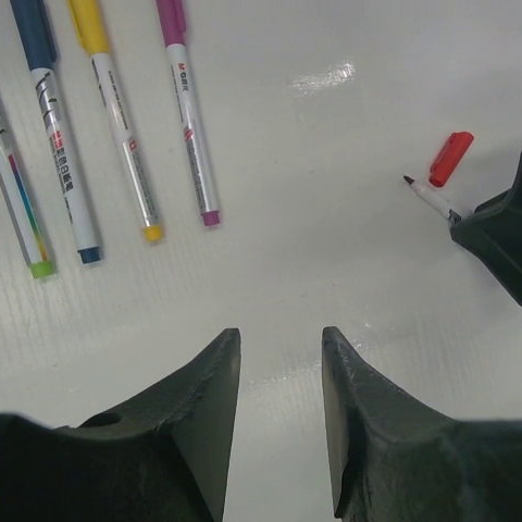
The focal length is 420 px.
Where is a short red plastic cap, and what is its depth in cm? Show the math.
Location: (459, 141)
Edge pixels: (433, 184), (466, 132)
Apparent size = sqrt((466 - 433)^2 + (184 - 132)^2) = 62 px
Physical size: about 4.3 cm
Distance from the camera = focal length * physical size / apparent size = 420 * 4.3 / 62 = 29.1 cm
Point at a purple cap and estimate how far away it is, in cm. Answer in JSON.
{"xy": [172, 16], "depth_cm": 22.6}
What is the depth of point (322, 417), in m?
0.269
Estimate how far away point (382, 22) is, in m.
0.273
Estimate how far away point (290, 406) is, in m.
0.263
